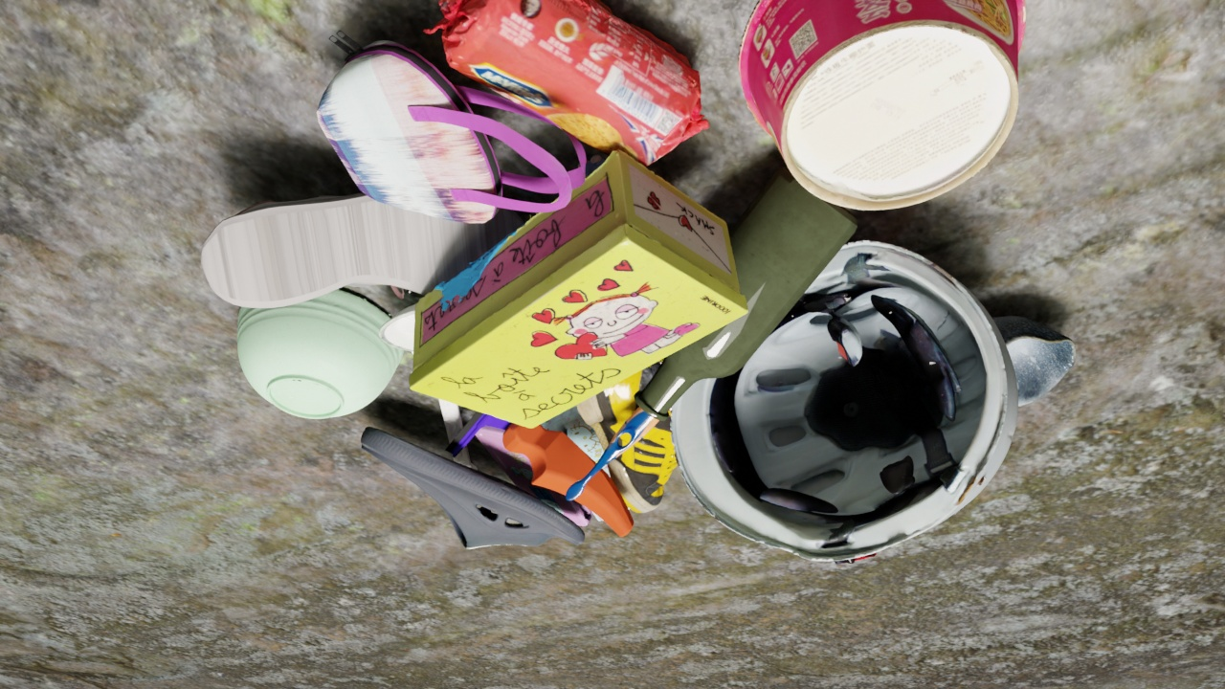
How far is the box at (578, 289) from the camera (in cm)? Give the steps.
Edge pixels: (455, 404), (708, 210)
Real span parallel to the image plane ≈ 22.4 cm
Span in the image = √((708 - 455)² + (404 - 210)²) = 319 px
Focal length ≈ 880 px
Distance from the camera = focal length × real span / span in the image = 880 × 22.4 / 319 = 61.8 cm
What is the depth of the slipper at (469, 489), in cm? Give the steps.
Edge pixels: (360, 444), (584, 537)
Real span parallel to the image plane ≈ 25.6 cm
Span in the image = √((584 - 360)² + (537 - 444)²) = 243 px
Distance from the camera = focal length × real span / span in the image = 880 × 25.6 / 243 = 92.7 cm
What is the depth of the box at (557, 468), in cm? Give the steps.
Edge pixels: (478, 432), (630, 531)
Real span parallel to the image plane ≈ 20.0 cm
Span in the image = √((630 - 478)² + (531 - 432)²) = 181 px
Distance from the camera = focal length × real span / span in the image = 880 × 20.0 / 181 = 97.2 cm
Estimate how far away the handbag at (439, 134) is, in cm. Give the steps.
Edge pixels: (327, 86), (565, 206)
Real span parallel to the image plane ≈ 16.7 cm
Span in the image = √((565 - 327)² + (206 - 86)²) = 267 px
Distance from the camera = focal length × real span / span in the image = 880 × 16.7 / 267 = 55.0 cm
